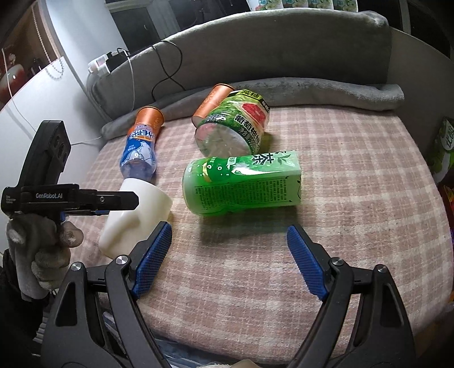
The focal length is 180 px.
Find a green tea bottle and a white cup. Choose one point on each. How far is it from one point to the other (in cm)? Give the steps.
Green tea bottle: at (218, 185), depth ≈ 16.6 cm
White cup: at (125, 228), depth ≈ 15.5 cm
Gap across the image ≈ 10.7 cm
Depth gap = 16.6 - 15.5 = 1.1 cm
Straight-line distance = sqrt(gap across the image^2 + depth gap^2) = sqrt(10.7^2 + 1.1^2) = 10.8 cm
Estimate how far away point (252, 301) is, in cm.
13.7
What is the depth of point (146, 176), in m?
0.270
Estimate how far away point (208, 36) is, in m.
0.265
